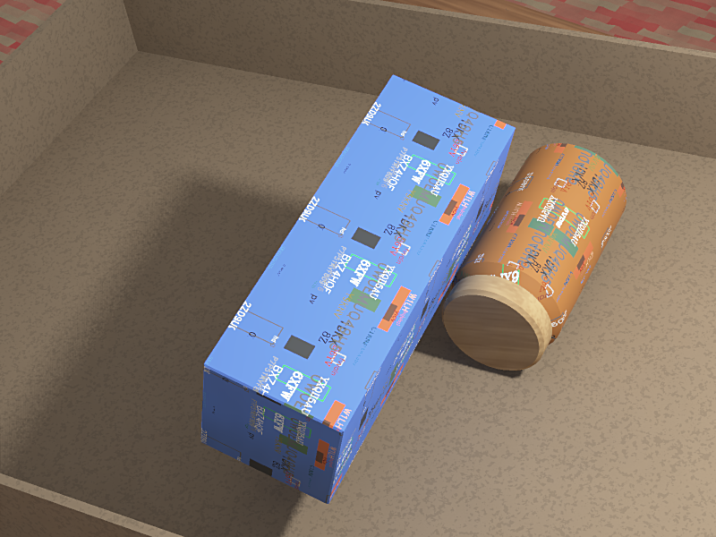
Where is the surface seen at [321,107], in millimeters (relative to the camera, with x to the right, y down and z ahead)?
(-24, -105, 964)

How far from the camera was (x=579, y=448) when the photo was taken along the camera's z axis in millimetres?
730

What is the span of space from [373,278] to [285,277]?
4.0 centimetres

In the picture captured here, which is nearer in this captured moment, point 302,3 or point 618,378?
point 618,378

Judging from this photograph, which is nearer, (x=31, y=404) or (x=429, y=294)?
(x=429, y=294)

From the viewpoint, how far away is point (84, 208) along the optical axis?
92.3 cm

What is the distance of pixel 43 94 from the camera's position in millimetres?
960

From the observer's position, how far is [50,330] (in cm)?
84.6

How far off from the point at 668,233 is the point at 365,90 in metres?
0.237

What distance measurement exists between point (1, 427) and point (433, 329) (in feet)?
0.783

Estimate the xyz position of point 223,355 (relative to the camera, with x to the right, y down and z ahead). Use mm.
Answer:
(-59, 38, 644)

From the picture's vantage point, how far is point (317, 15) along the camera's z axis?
37.06 inches

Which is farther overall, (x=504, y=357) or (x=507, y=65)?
(x=507, y=65)

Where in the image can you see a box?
(353, 289)

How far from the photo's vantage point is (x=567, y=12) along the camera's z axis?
221.0 centimetres

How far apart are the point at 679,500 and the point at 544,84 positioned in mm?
297

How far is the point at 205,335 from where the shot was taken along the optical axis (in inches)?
32.49

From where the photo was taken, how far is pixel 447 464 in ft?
2.409
